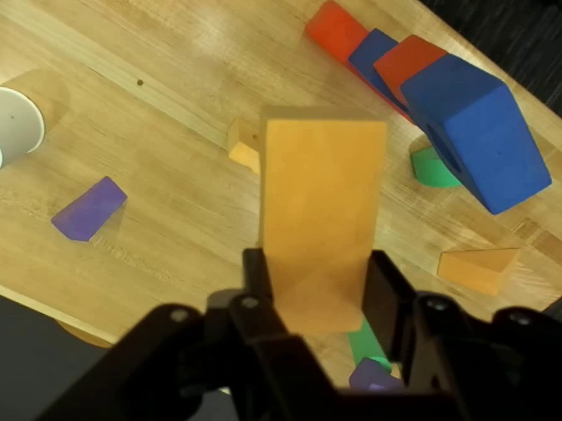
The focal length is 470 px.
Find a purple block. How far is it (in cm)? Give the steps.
Pixel: (89, 210)
Opposite edges: (64, 235), (118, 186)
Apparent size = √((118 - 64)² + (235 - 186)²) = 73 px
Physical size ≈ 9.2 cm
Distance = focal length · physical size / apparent size = 470 · 9.2 / 73 = 59.2 cm
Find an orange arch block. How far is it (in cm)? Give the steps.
Pixel: (323, 190)
Opposite edges: (260, 219), (375, 224)
Apparent size = √((375 - 260)² + (224 - 219)²) = 115 px
Physical size ≈ 4.0 cm
Distance = focal length · physical size / apparent size = 470 · 4.0 / 115 = 16.3 cm
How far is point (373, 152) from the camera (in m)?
0.15
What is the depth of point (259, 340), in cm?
10.1
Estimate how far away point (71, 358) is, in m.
2.09
